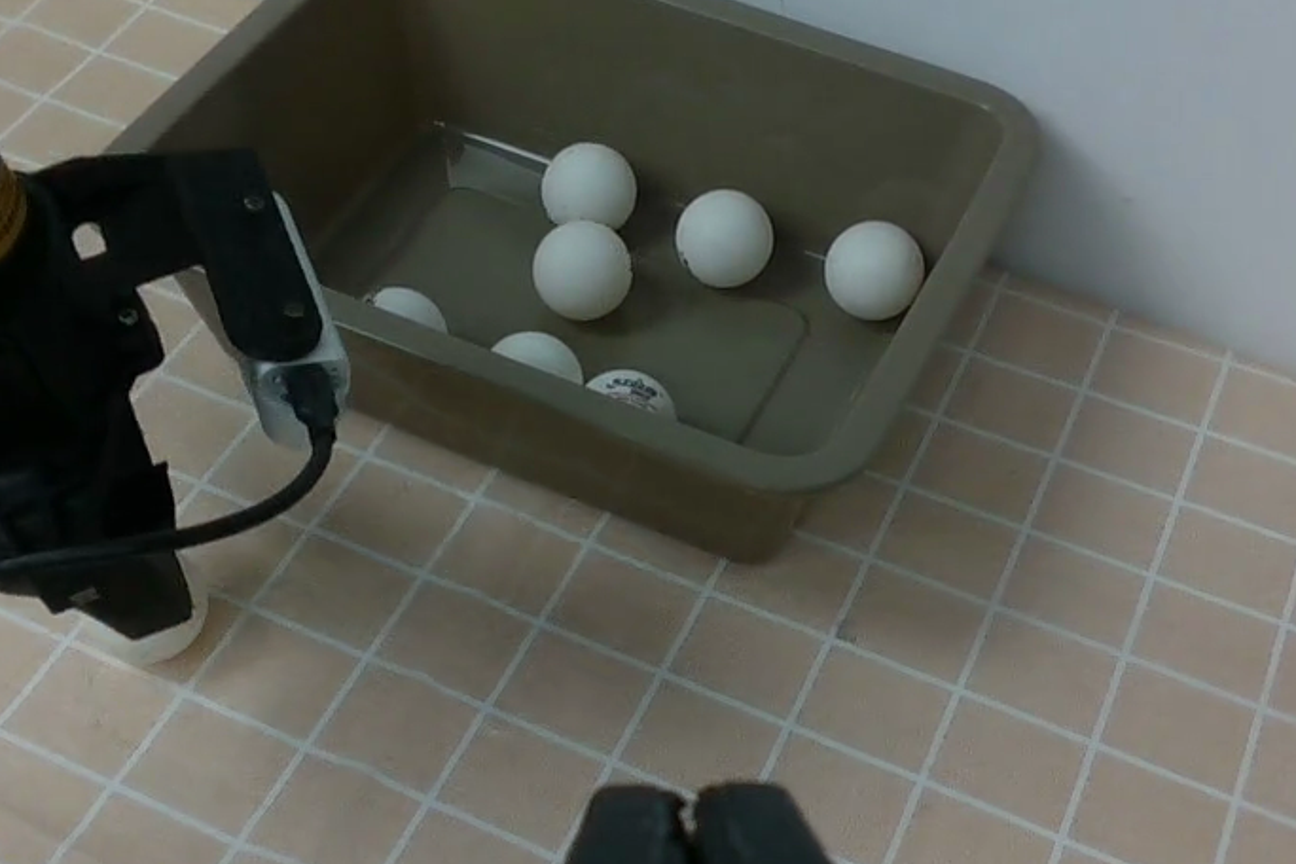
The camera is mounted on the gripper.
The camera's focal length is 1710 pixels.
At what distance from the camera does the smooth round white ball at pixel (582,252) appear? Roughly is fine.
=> approximately 69 cm
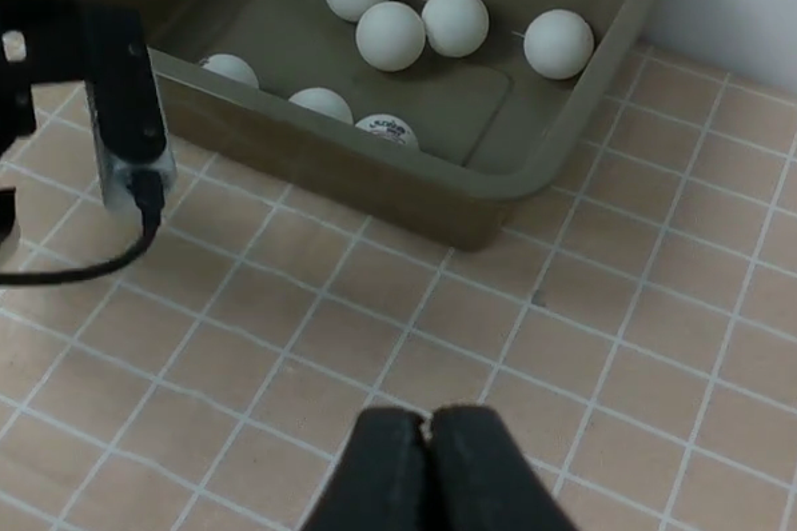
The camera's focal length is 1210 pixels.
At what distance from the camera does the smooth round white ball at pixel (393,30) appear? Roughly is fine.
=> approximately 69 cm
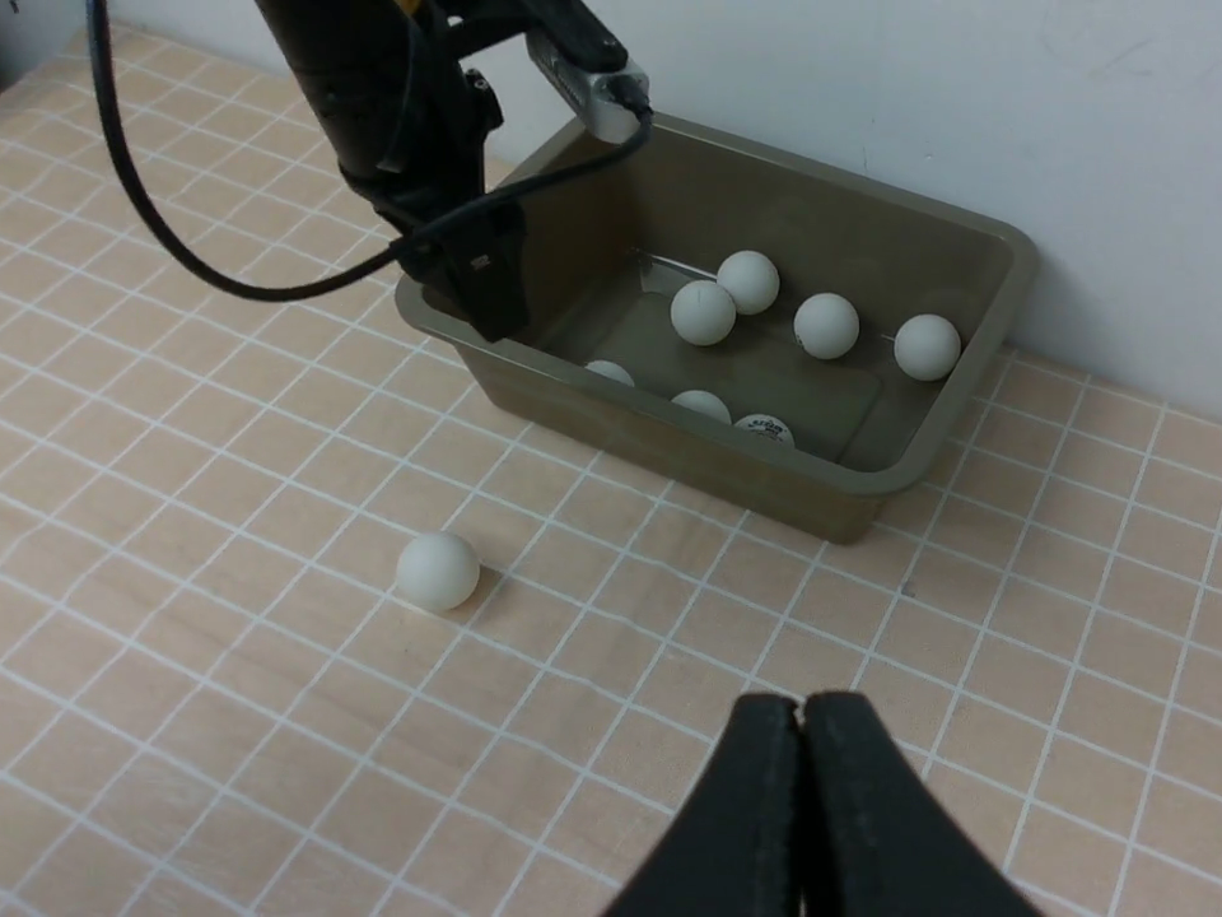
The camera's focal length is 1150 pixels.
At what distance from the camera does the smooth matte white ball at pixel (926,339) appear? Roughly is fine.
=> approximately 69 cm
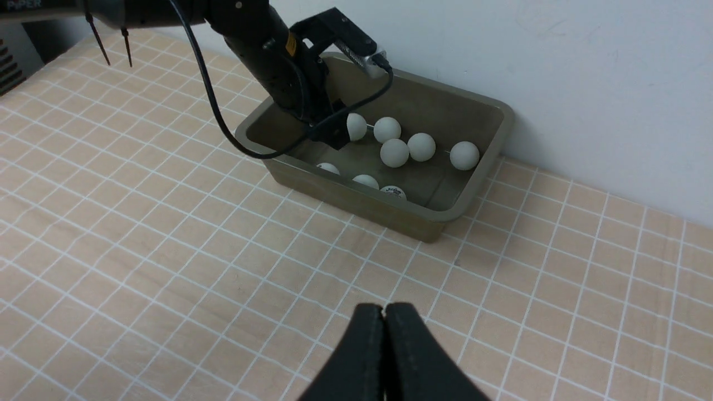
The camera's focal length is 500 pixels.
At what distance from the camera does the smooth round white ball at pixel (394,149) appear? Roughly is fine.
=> approximately 69 cm
